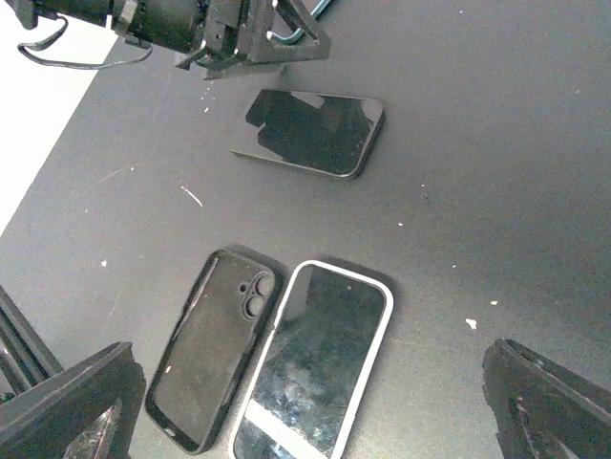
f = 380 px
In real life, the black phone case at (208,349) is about 0.15m long.
